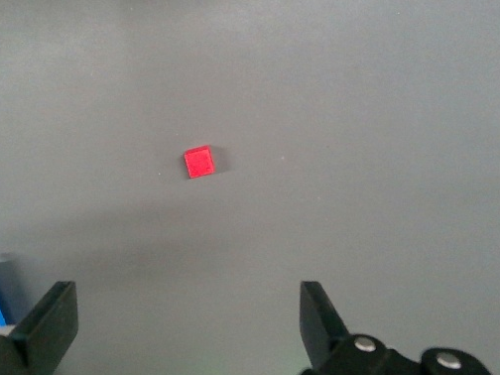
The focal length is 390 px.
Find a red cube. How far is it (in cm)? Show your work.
Pixel: (199, 163)
Edges: (196, 148), (202, 174)
Apparent size = √((202 − 196)² + (174 − 148)²) = 27 px
Physical size ≈ 4.0 cm
Depth = focal length × physical size ÷ apparent size = 390 × 4.0 ÷ 27 = 57.8 cm
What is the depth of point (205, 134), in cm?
58.2
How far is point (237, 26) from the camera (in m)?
0.549
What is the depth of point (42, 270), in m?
0.628
